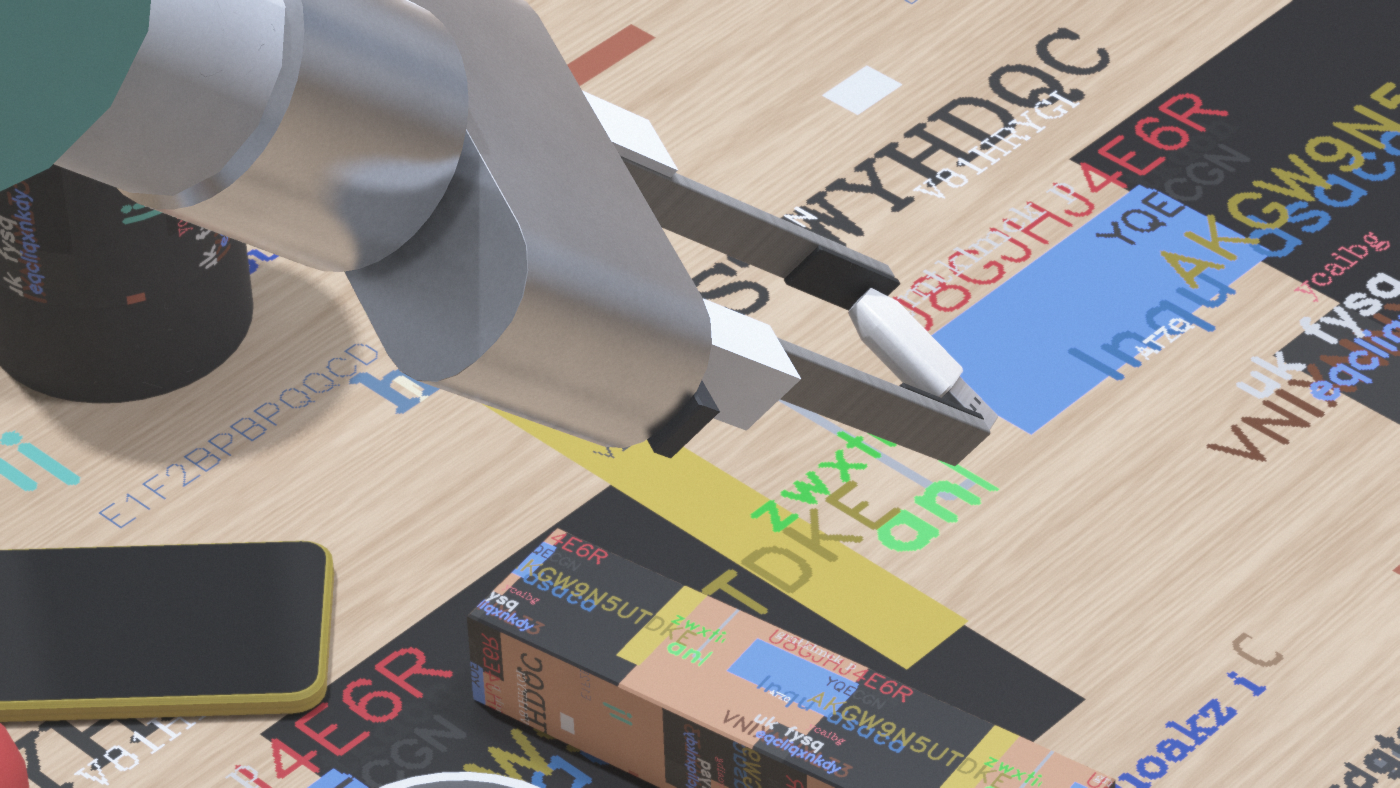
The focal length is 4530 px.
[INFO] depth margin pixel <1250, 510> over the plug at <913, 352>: 0.476m
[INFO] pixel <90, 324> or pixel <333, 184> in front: pixel <333, 184>
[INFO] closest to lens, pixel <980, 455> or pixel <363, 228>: pixel <363, 228>
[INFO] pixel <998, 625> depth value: 1.367m
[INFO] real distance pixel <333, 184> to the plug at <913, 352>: 0.192m
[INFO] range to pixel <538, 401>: 0.795m
